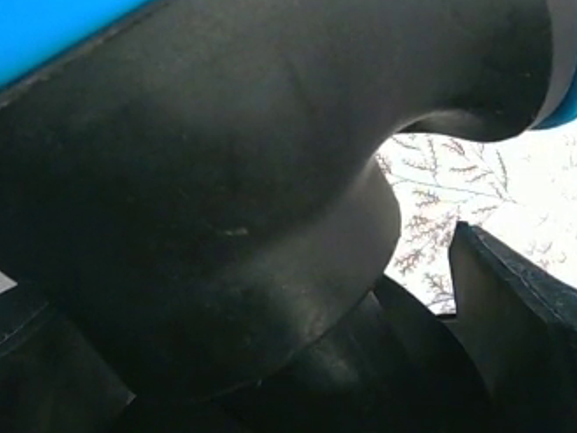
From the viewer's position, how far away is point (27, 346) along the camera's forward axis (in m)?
0.085

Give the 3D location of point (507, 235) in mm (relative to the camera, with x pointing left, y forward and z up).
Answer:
(-130, 406, -11)

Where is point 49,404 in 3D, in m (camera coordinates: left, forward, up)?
(0.031, 0.092, -0.024)

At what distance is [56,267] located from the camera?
79 millimetres

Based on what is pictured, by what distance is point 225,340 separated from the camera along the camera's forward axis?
3.40 inches

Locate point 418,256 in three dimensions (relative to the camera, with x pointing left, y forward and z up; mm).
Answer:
(-73, 389, -22)

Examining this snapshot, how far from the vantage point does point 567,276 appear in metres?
0.434

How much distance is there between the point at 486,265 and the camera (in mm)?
117

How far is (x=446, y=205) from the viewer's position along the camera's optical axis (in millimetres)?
384

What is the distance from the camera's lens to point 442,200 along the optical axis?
38.2 cm

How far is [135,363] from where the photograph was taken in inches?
3.44

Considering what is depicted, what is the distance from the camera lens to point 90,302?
0.082 metres
